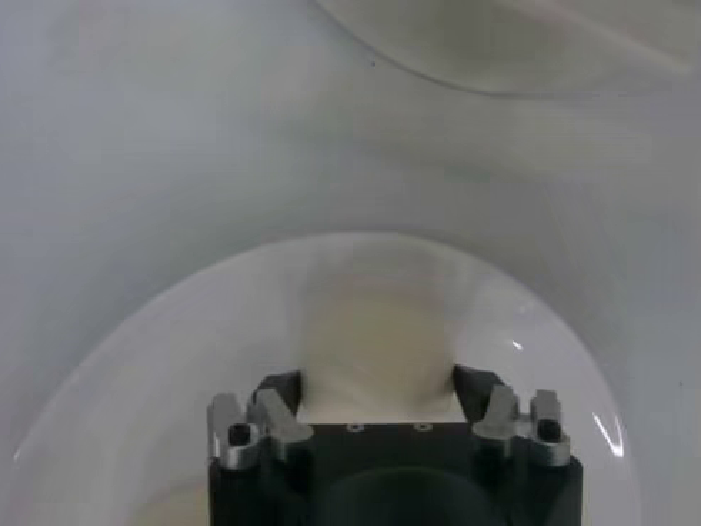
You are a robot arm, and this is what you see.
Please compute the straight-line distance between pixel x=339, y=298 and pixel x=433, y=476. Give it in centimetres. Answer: Pixel x=339, y=298 and pixel x=433, y=476 sit about 10.3 centimetres from each other.
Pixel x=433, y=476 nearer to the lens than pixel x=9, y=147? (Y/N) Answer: Y.
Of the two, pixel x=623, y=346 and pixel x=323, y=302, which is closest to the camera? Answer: Of pixel x=623, y=346 and pixel x=323, y=302, the camera is closer to pixel x=323, y=302.
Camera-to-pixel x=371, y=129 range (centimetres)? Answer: The z-distance from the camera to pixel x=371, y=129 is 24.7 centimetres.
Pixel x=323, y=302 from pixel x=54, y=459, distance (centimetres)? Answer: The Euclidean distance from pixel x=323, y=302 to pixel x=54, y=459 measures 13.0 centimetres.
